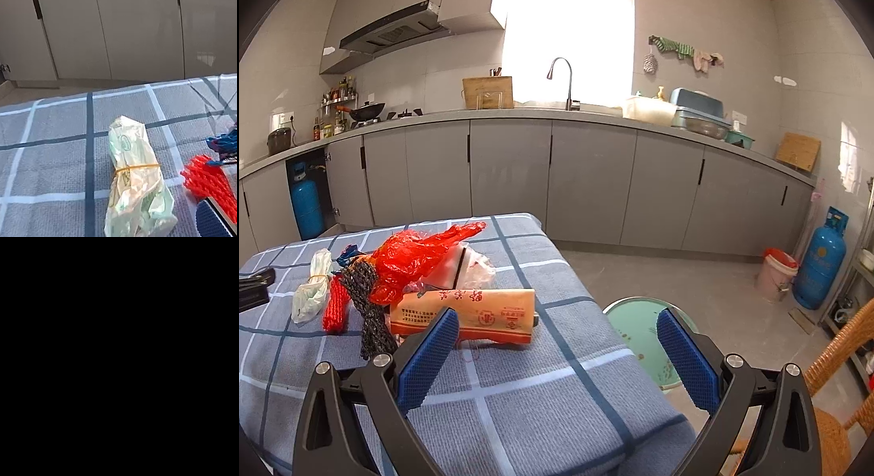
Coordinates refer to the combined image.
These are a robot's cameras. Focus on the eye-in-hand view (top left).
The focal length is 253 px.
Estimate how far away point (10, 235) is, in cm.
24.6
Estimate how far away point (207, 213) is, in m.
0.101
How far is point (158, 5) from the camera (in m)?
1.083
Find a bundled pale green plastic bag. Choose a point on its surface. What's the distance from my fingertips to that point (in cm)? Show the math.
Where the fingertips would meet: at (91, 197), depth: about 13.1 cm
Bundled pale green plastic bag: at (138, 194), depth: about 22.6 cm
Forward = object depth - fingertip depth = 22.6 - 13.1 = 9.5 cm
Right of the fingertips: about 4.3 cm
Down from the fingertips: about 2.4 cm
Straight-line distance = sqrt(forward^2 + right^2 + down^2) = sqrt(9.5^2 + 4.3^2 + 2.4^2) = 10.7 cm
